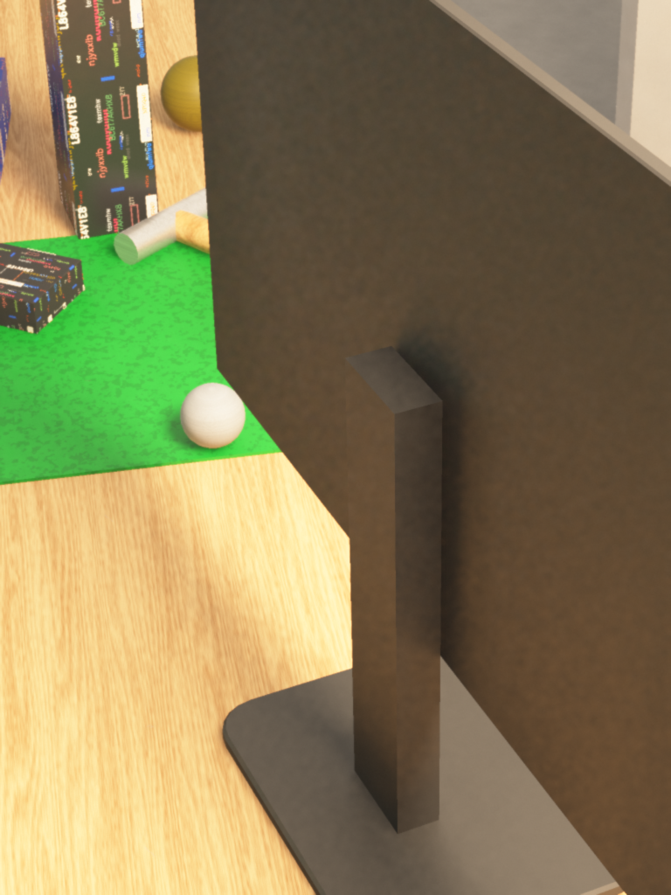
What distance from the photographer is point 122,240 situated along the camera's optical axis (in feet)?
5.453

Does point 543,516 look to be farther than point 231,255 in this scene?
No

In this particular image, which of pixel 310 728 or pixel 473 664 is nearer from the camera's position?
pixel 473 664

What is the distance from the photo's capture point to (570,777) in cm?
96.7

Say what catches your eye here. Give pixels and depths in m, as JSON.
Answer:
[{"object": "ball", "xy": [212, 415], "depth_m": 1.426}]

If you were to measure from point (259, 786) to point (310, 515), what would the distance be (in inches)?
10.55

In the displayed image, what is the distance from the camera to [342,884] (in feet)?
3.624

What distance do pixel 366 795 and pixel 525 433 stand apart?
0.319m

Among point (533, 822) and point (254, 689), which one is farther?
point (254, 689)

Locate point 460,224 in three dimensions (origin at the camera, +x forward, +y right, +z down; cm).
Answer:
(92.5, 5.5, -9.8)

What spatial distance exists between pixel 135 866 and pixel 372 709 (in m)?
0.154

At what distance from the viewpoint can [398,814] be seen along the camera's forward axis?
3.694ft

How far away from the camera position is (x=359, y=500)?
1056 mm

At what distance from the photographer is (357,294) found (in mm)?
1060

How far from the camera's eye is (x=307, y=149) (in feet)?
3.523

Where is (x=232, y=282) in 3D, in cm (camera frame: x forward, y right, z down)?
(124.2, -6.0, -9.7)

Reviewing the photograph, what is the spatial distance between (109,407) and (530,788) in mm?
483

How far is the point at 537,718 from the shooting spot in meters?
0.985
